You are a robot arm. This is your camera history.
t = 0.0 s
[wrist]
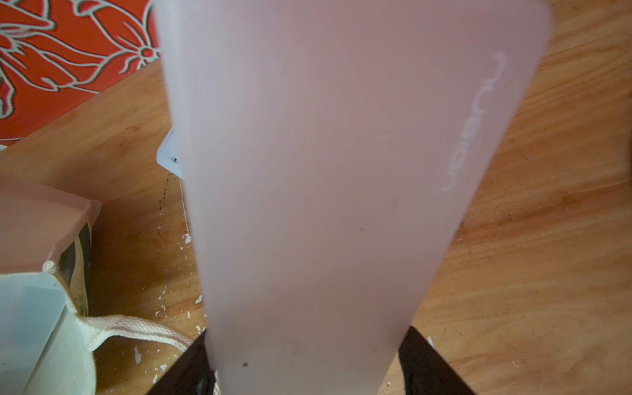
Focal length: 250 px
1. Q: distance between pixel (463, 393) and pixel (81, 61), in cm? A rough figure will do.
Around 73 cm
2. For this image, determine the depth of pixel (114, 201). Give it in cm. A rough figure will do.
Around 40 cm
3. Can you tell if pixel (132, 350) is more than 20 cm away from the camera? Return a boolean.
True
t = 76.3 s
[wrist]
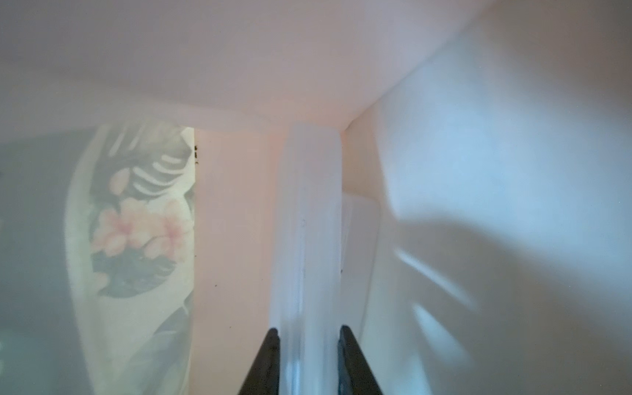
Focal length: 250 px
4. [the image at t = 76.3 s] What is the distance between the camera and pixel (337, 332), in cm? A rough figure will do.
Around 9 cm
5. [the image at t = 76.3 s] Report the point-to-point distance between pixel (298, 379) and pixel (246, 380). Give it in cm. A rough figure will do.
Around 2 cm
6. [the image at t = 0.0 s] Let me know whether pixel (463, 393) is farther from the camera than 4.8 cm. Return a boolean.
True
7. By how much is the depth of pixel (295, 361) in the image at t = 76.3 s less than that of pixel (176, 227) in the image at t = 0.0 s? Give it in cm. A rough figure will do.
26 cm
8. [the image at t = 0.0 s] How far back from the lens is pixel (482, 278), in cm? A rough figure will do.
Around 22 cm
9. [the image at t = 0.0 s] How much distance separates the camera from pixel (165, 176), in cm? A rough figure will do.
Around 38 cm
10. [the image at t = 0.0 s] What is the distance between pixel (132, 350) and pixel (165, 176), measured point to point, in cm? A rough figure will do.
Around 22 cm
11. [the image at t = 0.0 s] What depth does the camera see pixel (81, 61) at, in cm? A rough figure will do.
Around 49 cm
